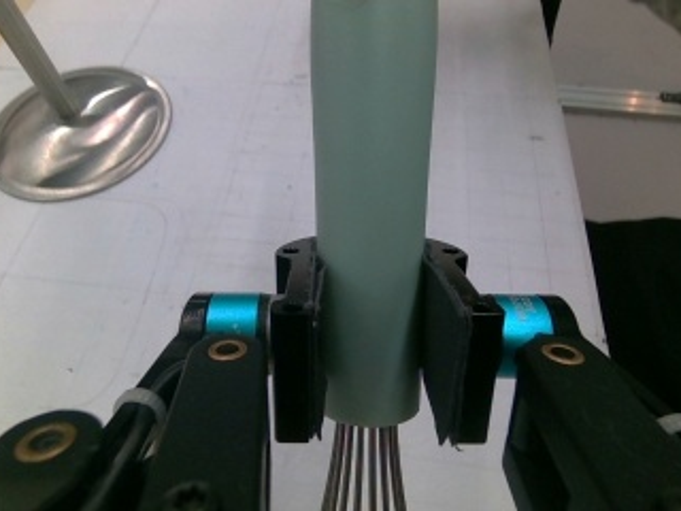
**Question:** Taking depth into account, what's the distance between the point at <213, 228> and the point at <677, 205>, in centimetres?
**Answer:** 127 cm

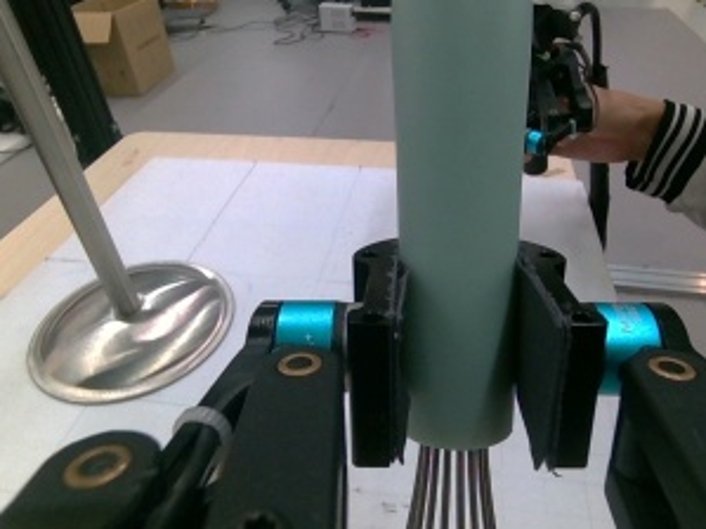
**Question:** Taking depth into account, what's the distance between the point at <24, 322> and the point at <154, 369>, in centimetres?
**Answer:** 13 cm

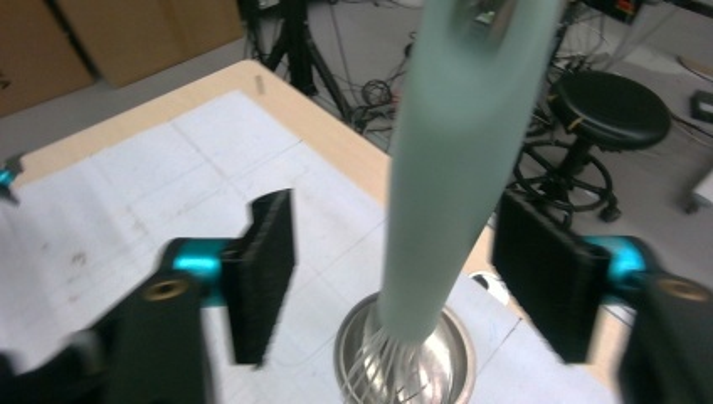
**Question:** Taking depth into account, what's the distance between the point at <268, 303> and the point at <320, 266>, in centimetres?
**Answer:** 37 cm

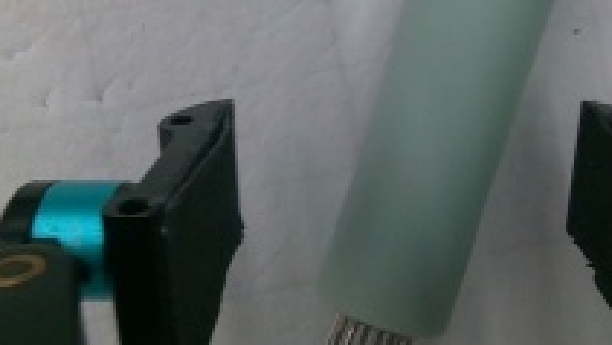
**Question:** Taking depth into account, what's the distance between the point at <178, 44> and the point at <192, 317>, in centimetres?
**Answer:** 6 cm

